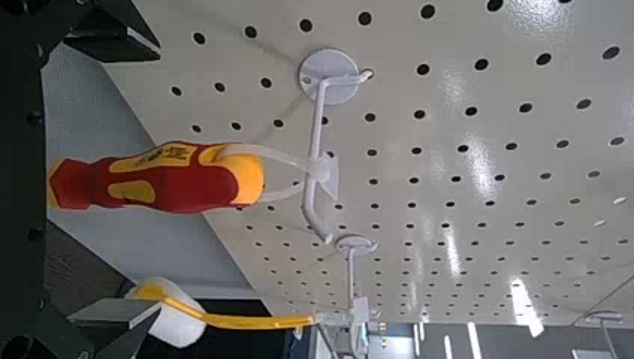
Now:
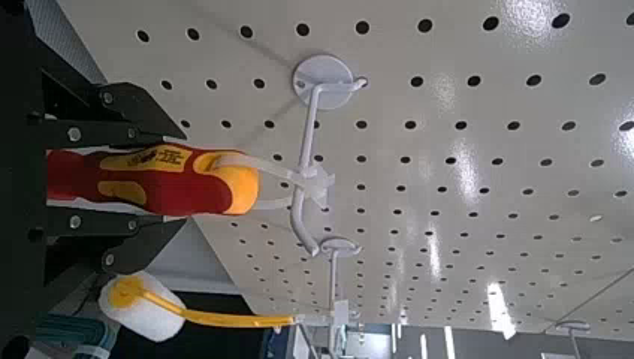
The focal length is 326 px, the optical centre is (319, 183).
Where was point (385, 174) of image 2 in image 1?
[396, 166]
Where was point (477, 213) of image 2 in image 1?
[494, 201]
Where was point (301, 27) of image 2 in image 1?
[304, 23]
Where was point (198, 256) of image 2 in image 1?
[215, 263]
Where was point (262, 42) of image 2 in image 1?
[267, 41]
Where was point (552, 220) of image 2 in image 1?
[573, 204]
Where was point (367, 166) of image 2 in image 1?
[378, 160]
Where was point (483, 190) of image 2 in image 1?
[498, 177]
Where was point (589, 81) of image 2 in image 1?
[602, 55]
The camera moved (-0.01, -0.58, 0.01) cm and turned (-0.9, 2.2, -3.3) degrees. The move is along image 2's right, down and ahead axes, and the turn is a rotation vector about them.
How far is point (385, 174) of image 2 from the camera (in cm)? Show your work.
Match in image 1: (396, 166)
Lens distortion: small
With the camera's turn undone = (396, 166) rotated by (0.9, -2.2, 3.3) degrees = (384, 165)
Disparity in y = 165 - 174 = -9 px, too small to triangulate
Estimated depth ~ 22.7 cm
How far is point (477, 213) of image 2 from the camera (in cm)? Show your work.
Match in image 1: (494, 201)
Lens distortion: small
With the camera's turn undone = (494, 201) rotated by (0.9, -2.2, 3.3) degrees = (477, 205)
Disparity in y = 205 - 213 = -8 px, too small to triangulate
Estimated depth ~ 24.8 cm
